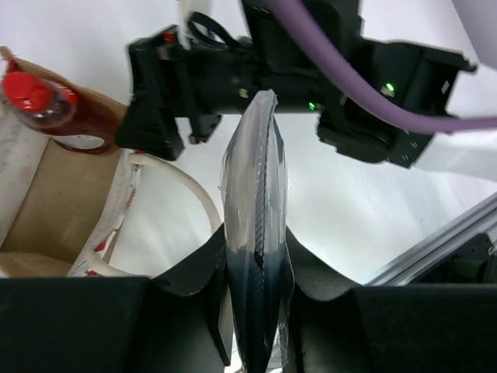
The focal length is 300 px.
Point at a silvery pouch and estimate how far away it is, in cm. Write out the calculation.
Pixel: (254, 175)
Edges: (225, 234), (285, 230)
Size in pixels = √((285 − 225)² + (234 − 230)²) = 60 px
Physical size ≈ 1.8 cm
Distance from the camera = focal length × physical size / size in pixels = 300 × 1.8 / 60 = 9.0 cm
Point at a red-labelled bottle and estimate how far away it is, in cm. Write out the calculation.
Pixel: (81, 124)
Edges: (49, 135), (71, 89)
Size in pixels = √((71 − 49)² + (135 − 89)²) = 51 px
Physical size ≈ 4.8 cm
Distance from the camera = focal length × physical size / size in pixels = 300 × 4.8 / 51 = 28.2 cm
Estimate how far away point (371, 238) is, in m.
0.526
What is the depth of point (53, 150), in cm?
40.7
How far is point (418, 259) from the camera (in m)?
0.546
